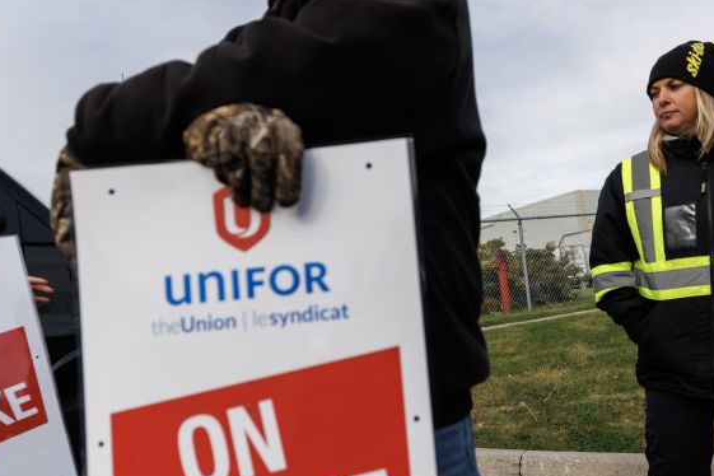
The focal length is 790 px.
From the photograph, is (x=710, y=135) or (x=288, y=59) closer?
(x=288, y=59)

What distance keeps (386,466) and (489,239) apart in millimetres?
12290

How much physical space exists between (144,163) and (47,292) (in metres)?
1.62

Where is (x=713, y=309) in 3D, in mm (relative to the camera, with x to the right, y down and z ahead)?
(1076, 219, 2423)

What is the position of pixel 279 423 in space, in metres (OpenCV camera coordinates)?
(-0.10, 0.24, 1.03)

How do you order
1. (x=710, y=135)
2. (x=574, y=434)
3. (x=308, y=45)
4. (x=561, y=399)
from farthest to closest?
(x=561, y=399) → (x=574, y=434) → (x=710, y=135) → (x=308, y=45)

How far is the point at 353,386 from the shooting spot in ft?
3.43

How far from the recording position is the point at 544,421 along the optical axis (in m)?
4.67

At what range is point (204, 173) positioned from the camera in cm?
102

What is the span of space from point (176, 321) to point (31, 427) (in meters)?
1.30

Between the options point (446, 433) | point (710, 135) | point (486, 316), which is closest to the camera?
point (446, 433)

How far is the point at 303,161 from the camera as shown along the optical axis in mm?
1022

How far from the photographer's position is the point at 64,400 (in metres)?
3.05

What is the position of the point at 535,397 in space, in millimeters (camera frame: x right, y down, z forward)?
(1181, 1064, 5267)

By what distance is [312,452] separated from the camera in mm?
1033

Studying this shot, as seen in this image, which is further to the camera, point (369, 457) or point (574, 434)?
point (574, 434)

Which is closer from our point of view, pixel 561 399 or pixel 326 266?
pixel 326 266

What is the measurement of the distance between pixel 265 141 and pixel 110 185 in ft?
0.73

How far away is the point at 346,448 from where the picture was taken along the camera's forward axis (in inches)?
41.0

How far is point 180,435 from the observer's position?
3.34ft

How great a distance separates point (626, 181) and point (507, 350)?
4792 mm

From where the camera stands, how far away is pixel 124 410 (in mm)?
1005

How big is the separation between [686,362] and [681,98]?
0.83 m
